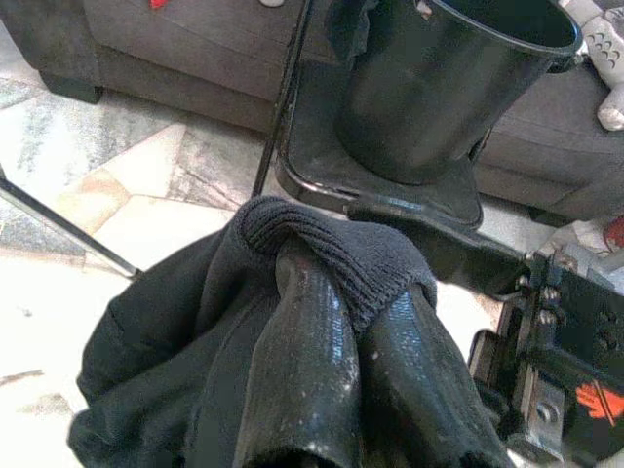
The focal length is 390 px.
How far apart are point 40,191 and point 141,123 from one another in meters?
0.306

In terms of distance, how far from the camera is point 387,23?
20.18 inches

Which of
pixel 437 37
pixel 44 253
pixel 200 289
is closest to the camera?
pixel 200 289

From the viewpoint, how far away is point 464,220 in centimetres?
67.7

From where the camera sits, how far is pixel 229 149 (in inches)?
42.56

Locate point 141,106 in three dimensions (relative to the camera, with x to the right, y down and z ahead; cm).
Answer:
(-46.6, -35.3, 106.6)

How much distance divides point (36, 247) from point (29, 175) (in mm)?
191

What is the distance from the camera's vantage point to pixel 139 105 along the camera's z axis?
106.6 centimetres

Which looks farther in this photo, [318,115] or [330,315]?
[318,115]

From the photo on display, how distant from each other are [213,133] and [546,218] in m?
1.107

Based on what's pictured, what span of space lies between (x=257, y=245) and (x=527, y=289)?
0.111 metres

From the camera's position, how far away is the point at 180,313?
140mm

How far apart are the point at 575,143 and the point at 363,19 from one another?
0.737m

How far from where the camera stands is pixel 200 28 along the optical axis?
796 millimetres

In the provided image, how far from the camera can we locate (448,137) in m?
0.587

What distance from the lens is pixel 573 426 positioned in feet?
0.408

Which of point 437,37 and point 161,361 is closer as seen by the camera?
point 161,361

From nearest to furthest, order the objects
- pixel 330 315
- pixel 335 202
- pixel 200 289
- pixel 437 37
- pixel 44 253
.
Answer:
pixel 330 315 < pixel 200 289 < pixel 437 37 < pixel 335 202 < pixel 44 253

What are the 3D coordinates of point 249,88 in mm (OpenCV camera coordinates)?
(-147, -345, 912)

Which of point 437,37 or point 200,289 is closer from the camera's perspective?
point 200,289

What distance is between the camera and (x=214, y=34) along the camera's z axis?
0.804 m

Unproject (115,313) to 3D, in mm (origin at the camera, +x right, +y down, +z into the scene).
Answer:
(-78, 31, 156)

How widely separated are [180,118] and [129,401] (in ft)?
3.470
